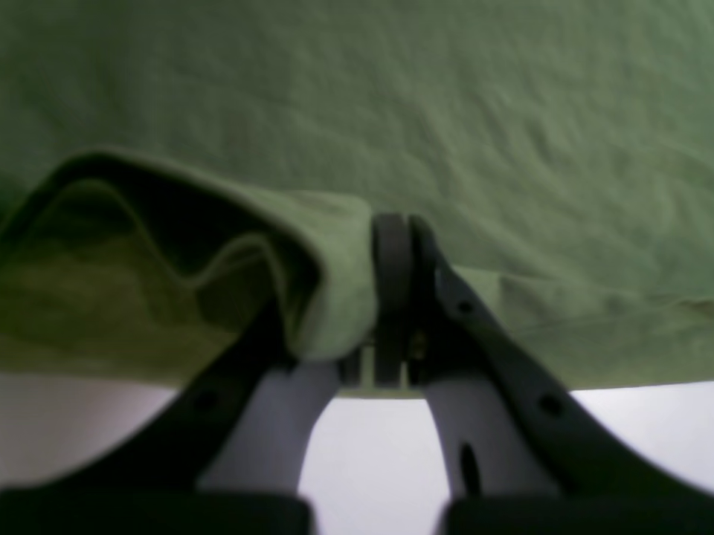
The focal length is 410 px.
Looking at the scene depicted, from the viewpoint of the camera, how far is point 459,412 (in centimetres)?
7.9

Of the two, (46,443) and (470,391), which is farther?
(46,443)

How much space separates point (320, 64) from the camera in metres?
0.16

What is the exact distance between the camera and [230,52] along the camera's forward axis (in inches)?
5.95

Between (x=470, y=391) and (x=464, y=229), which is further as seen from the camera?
(x=464, y=229)

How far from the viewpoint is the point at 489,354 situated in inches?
2.75

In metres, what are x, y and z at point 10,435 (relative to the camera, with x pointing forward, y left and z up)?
(0.115, 0.096, -0.047)

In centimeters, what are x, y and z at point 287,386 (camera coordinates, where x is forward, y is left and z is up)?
(7.7, 1.3, -2.2)

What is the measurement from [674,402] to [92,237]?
26.1 cm

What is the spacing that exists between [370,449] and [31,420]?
0.331ft

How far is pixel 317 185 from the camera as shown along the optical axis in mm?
152

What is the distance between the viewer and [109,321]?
0.12 metres

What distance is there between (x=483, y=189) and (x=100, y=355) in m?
0.15

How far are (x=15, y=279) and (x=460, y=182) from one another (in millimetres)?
153

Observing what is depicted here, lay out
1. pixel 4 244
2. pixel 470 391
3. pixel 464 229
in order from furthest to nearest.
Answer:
pixel 464 229
pixel 4 244
pixel 470 391

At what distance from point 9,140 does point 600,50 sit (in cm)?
25.3

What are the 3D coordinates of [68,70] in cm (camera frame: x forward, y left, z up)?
(12.9, 8.9, 6.1)

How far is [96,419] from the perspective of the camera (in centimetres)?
12.0

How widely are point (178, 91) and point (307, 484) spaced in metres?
0.14

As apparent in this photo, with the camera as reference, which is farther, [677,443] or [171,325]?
[677,443]

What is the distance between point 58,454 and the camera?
117 millimetres

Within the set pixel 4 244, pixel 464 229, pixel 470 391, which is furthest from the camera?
pixel 464 229

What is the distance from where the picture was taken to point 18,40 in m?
0.13
